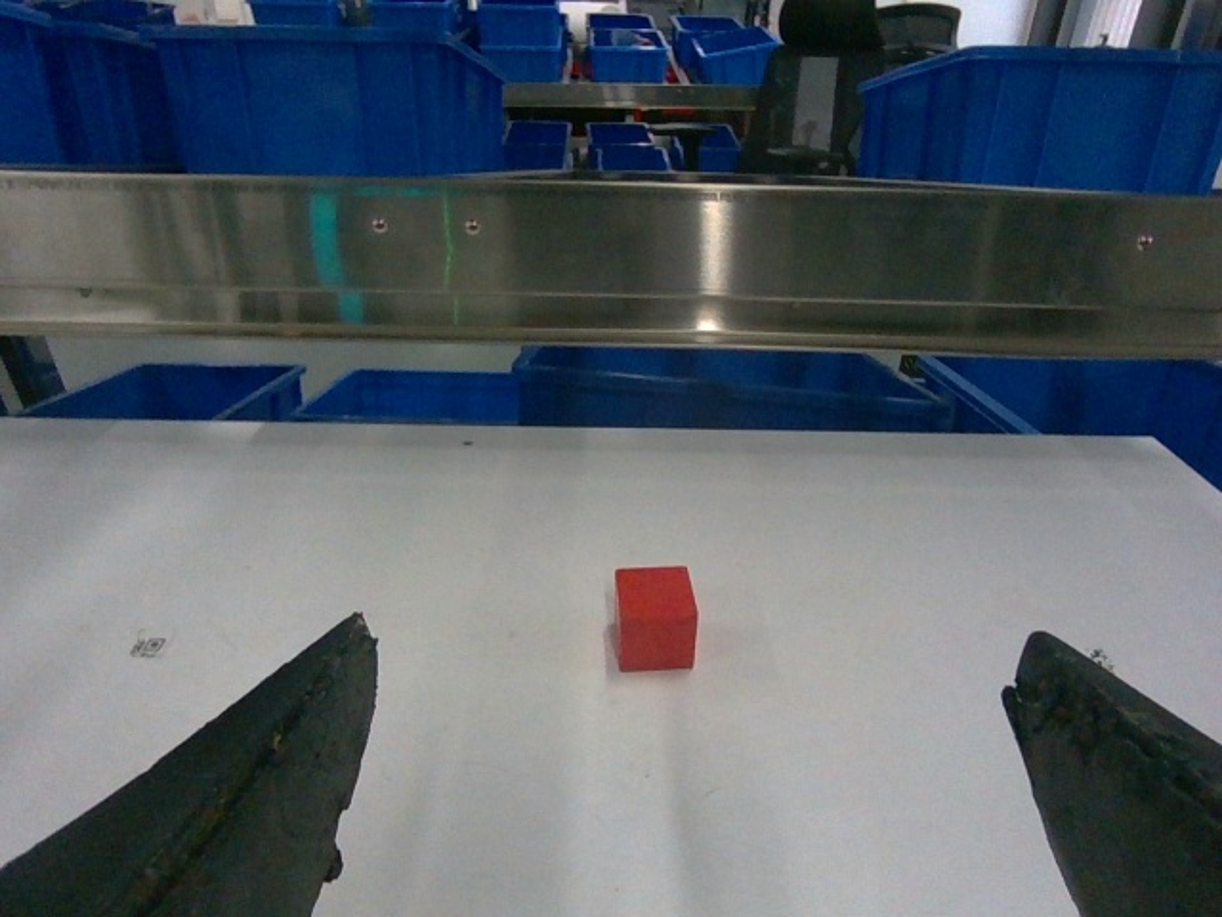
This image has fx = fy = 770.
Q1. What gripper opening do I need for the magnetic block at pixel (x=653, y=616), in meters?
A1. ~0.037 meters.

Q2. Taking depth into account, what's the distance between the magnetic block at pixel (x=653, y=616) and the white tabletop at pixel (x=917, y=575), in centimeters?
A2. ~17.6 centimeters.

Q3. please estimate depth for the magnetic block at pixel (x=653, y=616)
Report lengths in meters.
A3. ~0.348 meters.

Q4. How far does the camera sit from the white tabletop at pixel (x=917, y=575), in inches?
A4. ~17.1 inches.

